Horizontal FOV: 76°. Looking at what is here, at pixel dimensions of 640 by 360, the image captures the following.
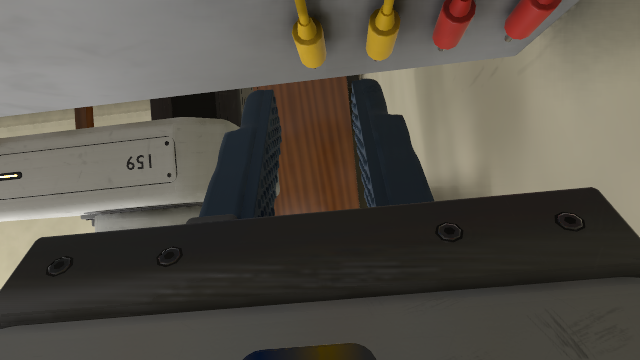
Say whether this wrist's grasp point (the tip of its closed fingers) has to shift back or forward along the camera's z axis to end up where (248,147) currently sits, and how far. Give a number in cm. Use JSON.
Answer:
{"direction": "back", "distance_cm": 3.8}

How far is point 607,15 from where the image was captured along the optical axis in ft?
0.632

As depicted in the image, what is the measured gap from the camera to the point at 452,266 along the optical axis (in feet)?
0.216

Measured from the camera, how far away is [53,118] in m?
3.129

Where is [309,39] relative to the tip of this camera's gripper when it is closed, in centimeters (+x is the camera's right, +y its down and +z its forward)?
(-0.2, -2.9, 0.6)

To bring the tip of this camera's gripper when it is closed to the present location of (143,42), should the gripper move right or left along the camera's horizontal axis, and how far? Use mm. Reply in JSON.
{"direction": "left", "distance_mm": 75}

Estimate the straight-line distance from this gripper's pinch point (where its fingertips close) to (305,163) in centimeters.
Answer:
229.0

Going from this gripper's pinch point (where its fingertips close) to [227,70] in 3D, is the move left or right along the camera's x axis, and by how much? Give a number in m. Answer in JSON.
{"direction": "left", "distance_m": 0.049}

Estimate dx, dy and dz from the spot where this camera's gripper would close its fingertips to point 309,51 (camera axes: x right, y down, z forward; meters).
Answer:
(-0.003, -0.026, 0.012)

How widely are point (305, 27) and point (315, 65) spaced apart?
3.5 cm

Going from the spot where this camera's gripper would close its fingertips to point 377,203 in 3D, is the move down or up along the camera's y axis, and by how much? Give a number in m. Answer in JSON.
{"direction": "down", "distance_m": 0.035}

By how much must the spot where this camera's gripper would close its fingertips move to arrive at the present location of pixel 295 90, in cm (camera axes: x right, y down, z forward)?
(-14.7, -51.5, 231.0)

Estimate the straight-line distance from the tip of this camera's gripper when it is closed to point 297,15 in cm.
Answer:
3.9

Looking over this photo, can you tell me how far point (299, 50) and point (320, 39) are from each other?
0.013m

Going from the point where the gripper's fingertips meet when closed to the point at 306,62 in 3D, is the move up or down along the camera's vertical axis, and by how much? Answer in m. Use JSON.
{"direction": "up", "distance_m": 0.026}

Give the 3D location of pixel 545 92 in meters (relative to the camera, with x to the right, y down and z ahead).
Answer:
(0.144, -0.056, 0.259)

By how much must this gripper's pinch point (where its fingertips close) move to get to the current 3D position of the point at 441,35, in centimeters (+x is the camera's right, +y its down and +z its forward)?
(5.5, -3.4, 1.5)

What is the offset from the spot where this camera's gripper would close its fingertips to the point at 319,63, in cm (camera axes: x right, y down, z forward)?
(0.2, -2.6, 3.1)

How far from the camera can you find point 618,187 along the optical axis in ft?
0.646
